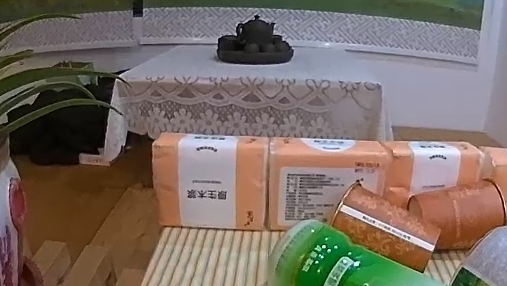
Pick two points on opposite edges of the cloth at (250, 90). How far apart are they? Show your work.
True span ≈ 67.6 cm
Edges: (123, 90), (382, 92)
Span in the image = √((382 − 123)² + (92 − 90)²) = 259 px
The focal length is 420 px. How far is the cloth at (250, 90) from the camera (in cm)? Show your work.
Depth = focal length × true span ÷ span in the image = 420 × 67.6 ÷ 259 = 109.6 cm
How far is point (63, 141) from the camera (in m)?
1.24
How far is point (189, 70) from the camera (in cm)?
111.6
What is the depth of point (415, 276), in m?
0.26
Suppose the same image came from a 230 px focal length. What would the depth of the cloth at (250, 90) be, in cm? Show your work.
Depth = focal length × true span ÷ span in the image = 230 × 67.6 ÷ 259 = 60.0 cm
